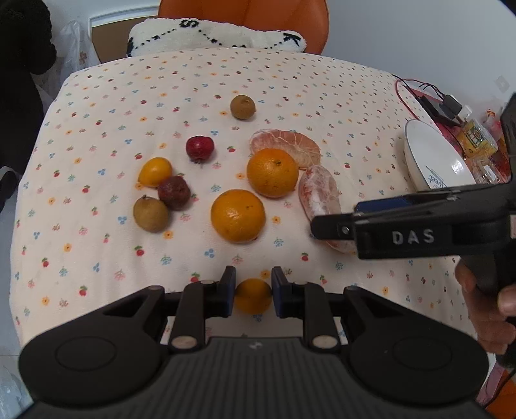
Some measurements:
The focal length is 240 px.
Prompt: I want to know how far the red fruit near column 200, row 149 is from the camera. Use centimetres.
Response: 19.4

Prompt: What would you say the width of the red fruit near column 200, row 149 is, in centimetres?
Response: 2.5

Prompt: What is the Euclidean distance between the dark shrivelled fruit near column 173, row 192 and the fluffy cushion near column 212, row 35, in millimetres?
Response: 538

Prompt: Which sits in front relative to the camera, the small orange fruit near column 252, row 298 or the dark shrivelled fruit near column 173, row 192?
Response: small orange fruit

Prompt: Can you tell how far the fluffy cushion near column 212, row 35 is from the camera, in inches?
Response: 18.7

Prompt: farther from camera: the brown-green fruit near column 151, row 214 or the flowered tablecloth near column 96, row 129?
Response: flowered tablecloth

